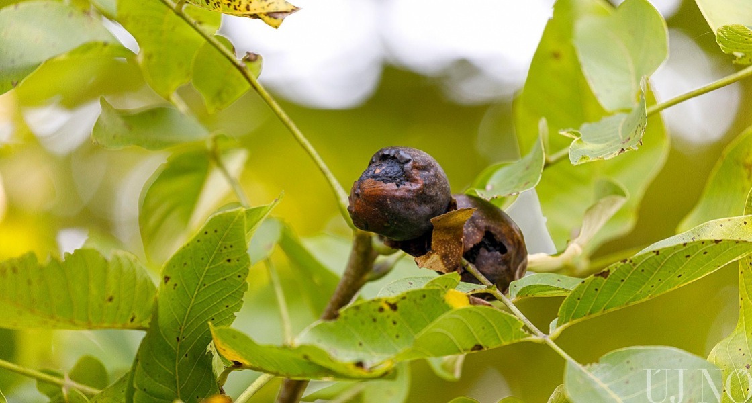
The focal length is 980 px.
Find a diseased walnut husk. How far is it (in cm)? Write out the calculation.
Location: (399, 194)
Endpoints: (352, 218), (443, 170)
Size in the image = √((443 - 352)² + (218 - 170)²) = 103 px
Real size ≈ 4.6 cm
Depth = focal length · real size / size in the image = 980 · 4.6 / 103 = 43.8 cm
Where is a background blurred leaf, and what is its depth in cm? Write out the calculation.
Location: (146, 127)
Endpoints: (95, 126), (207, 132)
Size in the image = √((207 - 95)² + (132 - 126)²) = 112 px
Real size ≈ 6.2 cm
Depth = focal length · real size / size in the image = 980 · 6.2 / 112 = 54.2 cm
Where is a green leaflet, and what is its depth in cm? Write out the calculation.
Location: (380, 335)
Endpoints: (226, 358), (515, 317)
Size in the image = √((515 - 226)² + (358 - 317)²) = 292 px
Real size ≈ 11.4 cm
Depth = focal length · real size / size in the image = 980 · 11.4 / 292 = 38.3 cm
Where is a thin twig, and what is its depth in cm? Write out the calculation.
Location: (280, 301)
Endpoints: (269, 258), (290, 342)
Size in the image = √((290 - 269)² + (342 - 258)²) = 87 px
Real size ≈ 4.8 cm
Depth = focal length · real size / size in the image = 980 · 4.8 / 87 = 54.1 cm
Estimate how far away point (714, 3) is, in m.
0.478
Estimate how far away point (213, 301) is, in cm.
41.5
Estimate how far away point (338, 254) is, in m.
0.621
